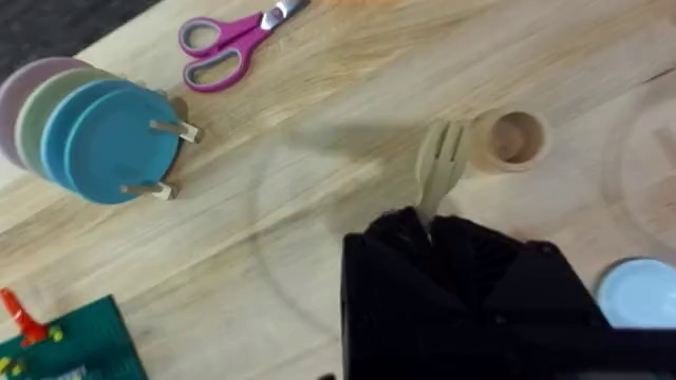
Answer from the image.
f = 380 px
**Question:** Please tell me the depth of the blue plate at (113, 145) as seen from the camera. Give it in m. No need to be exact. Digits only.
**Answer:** 0.34

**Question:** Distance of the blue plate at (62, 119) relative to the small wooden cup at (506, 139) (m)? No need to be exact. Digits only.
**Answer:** 0.38

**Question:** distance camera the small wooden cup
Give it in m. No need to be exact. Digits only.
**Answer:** 0.37

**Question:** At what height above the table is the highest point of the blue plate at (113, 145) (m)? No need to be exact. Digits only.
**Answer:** 0.12

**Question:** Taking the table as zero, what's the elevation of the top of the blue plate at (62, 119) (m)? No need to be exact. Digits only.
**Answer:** 0.12

